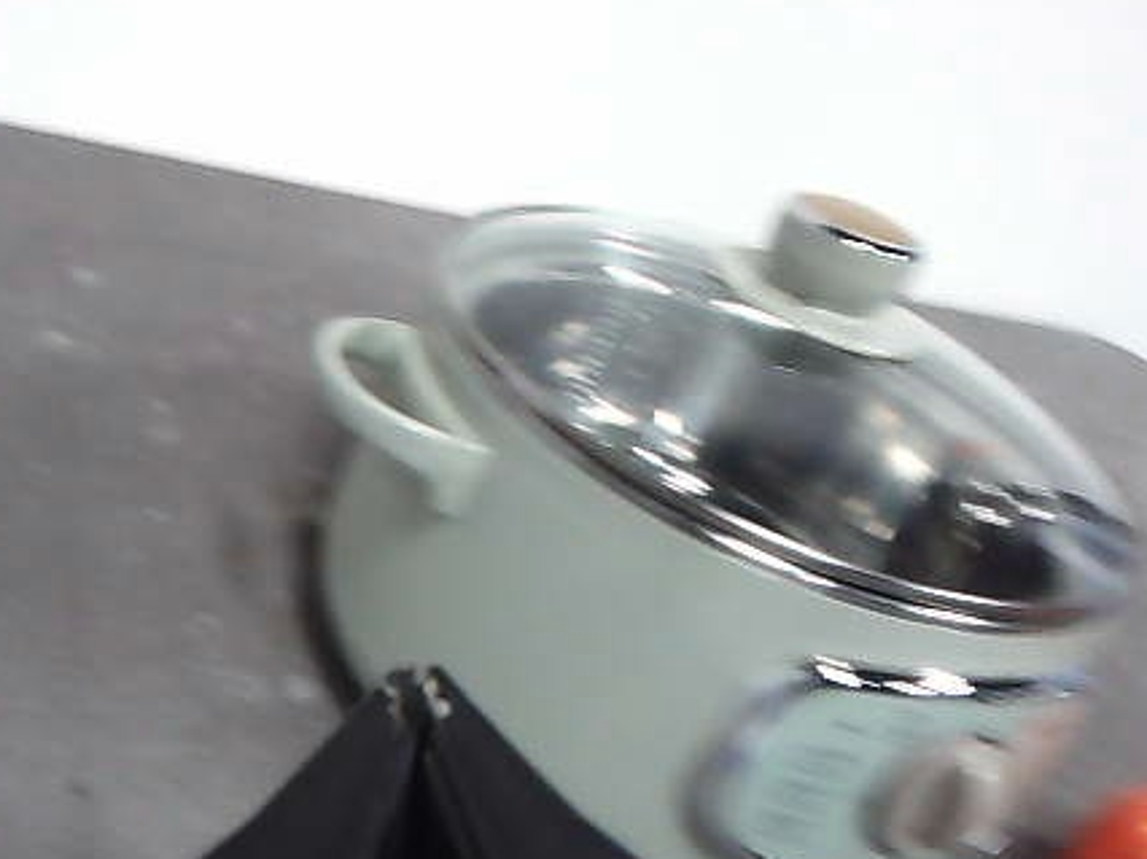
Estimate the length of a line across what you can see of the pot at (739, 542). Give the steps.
Physical span ≈ 21.7 cm
Opposite edges: (428, 321), (1068, 739)
Span in pixels = √((1068 - 428)² + (739 - 321)²) = 764 px
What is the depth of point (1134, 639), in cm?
63.0
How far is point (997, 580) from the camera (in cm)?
41.4
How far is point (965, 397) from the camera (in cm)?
46.1
